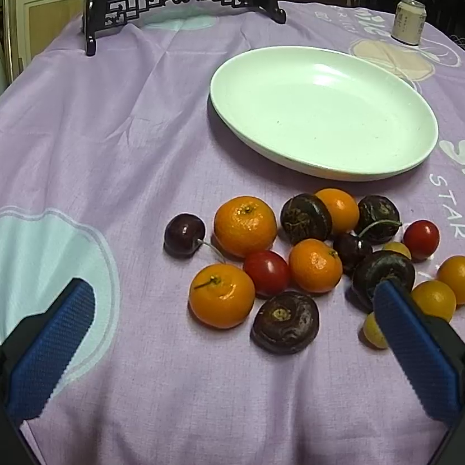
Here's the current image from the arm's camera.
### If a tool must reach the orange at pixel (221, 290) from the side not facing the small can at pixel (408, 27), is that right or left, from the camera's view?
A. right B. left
B

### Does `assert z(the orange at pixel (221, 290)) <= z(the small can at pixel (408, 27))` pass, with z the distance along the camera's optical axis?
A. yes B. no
A

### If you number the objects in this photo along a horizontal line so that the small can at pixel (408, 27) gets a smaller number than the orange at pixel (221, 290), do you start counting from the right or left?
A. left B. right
B

